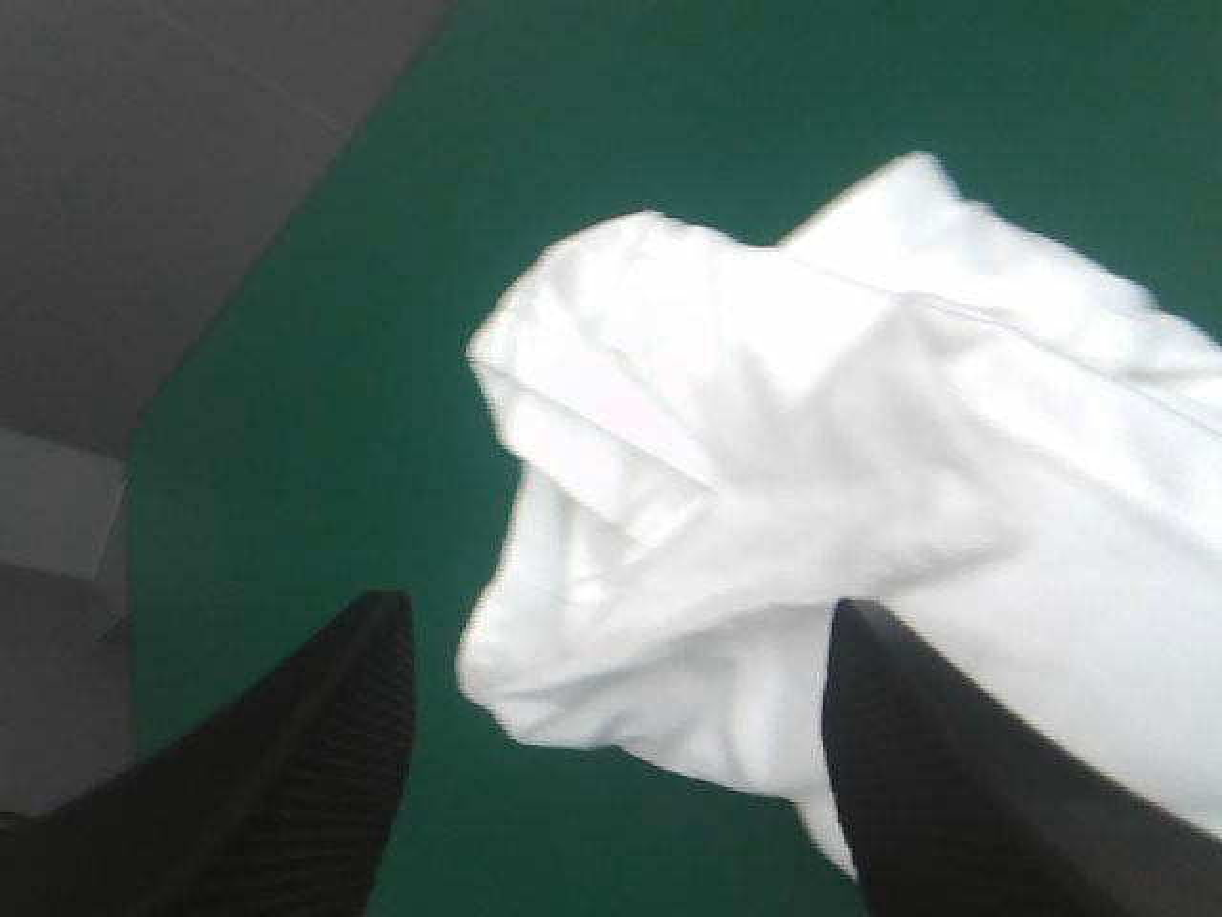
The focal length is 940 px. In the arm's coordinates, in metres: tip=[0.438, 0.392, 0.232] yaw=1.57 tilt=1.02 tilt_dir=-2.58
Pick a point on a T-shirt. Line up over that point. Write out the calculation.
T-shirt: pixel (802, 518)
Spot straight below the gripper: (1013, 763)
Gap right in the image ≈ -0.011 m
Gap up in the image ≈ 0.043 m
Image right, in the arm's axes = (cos(yaw), sin(yaw)) = (cos(1.57), sin(1.57)) = (0.001, 1.000)
Image up, in the arm's axes = (-sin(yaw), cos(yaw)) = (-1.000, 0.001)
Move = gap right · image right + gap up · image up = -0.011 · (0.001, 1.000) + 0.043 · (-1.000, 0.001) = (-0.043, -0.011) m
New position = tip + move = (0.438, 0.392) + (-0.043, -0.011) = (0.395, 0.381) m
Distance to move = √((-0.043)² + (-0.011)²) = 0.044 m
Lined up already (within 0.02 m)? 0.044 ≥ 0.02, so no
